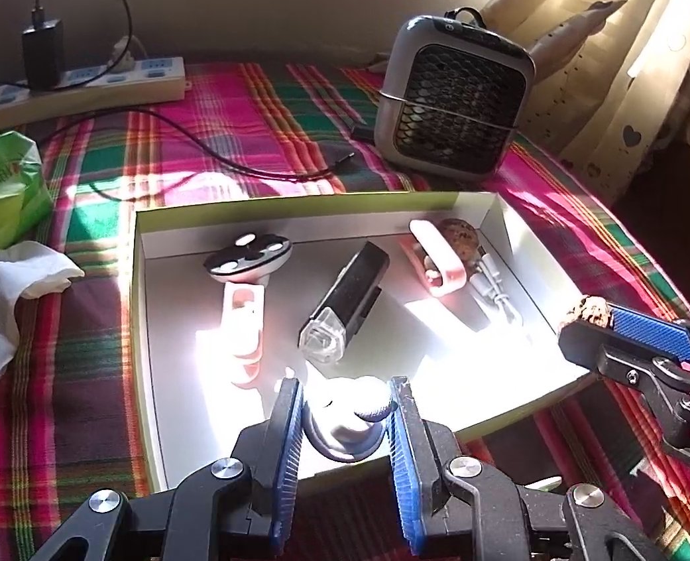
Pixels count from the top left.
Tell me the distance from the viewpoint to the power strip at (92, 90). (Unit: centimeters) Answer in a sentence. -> In this image, the depth of the power strip at (92, 90) is roughly 30.8 cm.
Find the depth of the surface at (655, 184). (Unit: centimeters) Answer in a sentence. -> The surface at (655, 184) is at a depth of 79.2 cm.
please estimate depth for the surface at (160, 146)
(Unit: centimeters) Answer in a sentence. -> The range from the camera to the surface at (160, 146) is 29.4 cm.
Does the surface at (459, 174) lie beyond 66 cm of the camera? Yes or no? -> No
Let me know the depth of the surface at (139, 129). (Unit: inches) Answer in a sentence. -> The surface at (139, 129) has a depth from the camera of 12.2 in.
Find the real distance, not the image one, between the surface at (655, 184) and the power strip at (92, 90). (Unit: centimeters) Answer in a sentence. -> From the surface at (655, 184) to the power strip at (92, 90) it is 113.7 cm.
